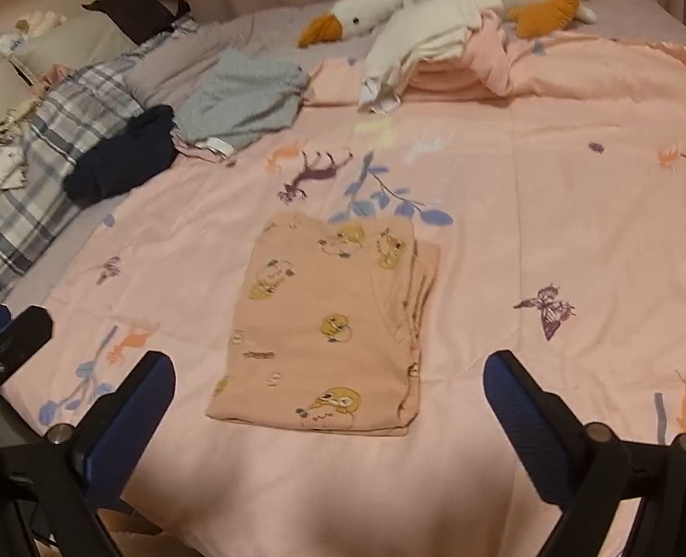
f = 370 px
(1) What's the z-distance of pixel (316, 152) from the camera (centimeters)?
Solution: 56.9
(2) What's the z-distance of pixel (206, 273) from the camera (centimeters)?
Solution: 45.0
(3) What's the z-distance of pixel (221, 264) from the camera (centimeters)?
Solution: 45.4
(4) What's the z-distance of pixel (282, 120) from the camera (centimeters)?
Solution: 67.0
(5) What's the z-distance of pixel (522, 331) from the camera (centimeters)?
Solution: 28.9
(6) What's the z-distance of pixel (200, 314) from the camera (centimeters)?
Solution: 40.5
